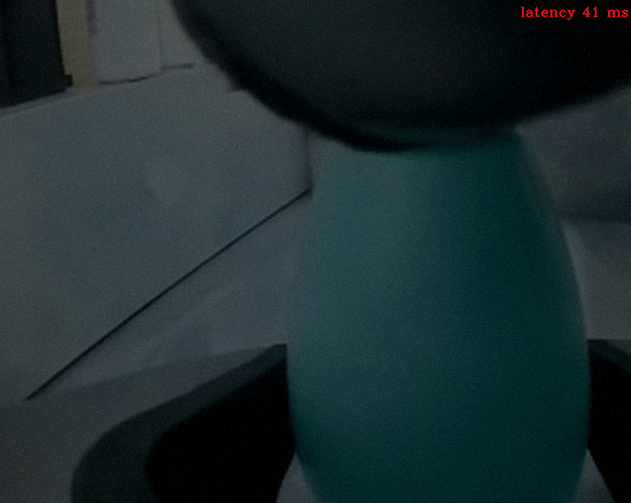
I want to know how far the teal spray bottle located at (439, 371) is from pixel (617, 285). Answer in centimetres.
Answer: 20.4 centimetres.
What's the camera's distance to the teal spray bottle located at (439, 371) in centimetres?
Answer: 5.1 centimetres.
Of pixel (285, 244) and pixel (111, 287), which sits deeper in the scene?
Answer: Pixel (285, 244).
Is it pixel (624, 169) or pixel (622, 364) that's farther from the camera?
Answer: Pixel (624, 169).
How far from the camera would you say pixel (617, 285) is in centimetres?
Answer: 17.4 centimetres.
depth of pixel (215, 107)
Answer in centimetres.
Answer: 24.4 centimetres.
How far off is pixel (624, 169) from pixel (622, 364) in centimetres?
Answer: 24.3 centimetres.
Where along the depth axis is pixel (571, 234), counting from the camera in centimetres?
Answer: 22.3 centimetres.
